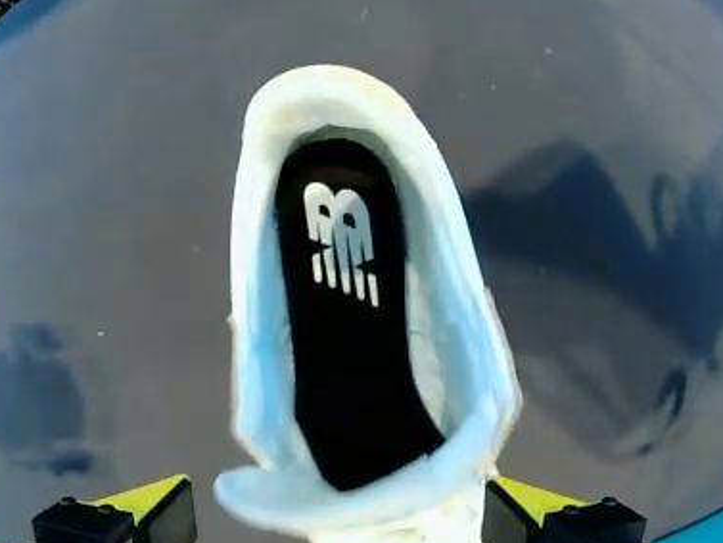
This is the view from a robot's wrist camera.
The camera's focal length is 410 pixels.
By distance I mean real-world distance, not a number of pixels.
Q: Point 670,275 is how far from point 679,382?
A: about 7.3 cm
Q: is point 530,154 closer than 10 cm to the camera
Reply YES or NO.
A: NO
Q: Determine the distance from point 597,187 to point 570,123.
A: about 4.1 cm
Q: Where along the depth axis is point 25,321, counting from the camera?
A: about 25.2 cm
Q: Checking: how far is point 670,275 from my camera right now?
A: about 20.6 cm
